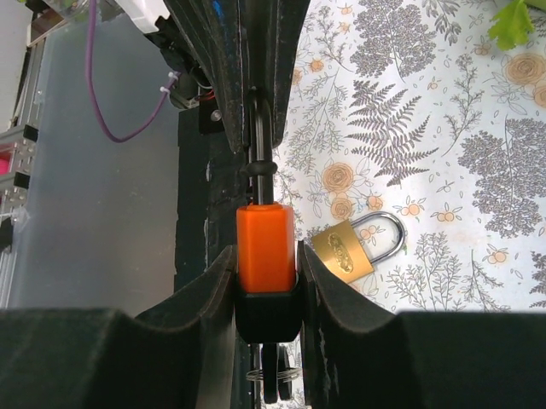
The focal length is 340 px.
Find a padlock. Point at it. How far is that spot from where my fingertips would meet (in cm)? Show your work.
Where the fingertips would meet: pixel (270, 251), depth ≈ 14.9 cm
Padlock: pixel (338, 247), depth ≈ 38.2 cm
Forward = object depth - fingertip depth = 38.2 - 14.9 = 23.3 cm
Right of the fingertips ≈ 7.5 cm
Down from the fingertips ≈ 2.6 cm
Straight-line distance = √(forward² + right² + down²) = √(23.3² + 7.5² + 2.6²) = 24.6 cm
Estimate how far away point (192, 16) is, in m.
0.13
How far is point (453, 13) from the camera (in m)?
0.42
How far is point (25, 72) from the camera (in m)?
0.88
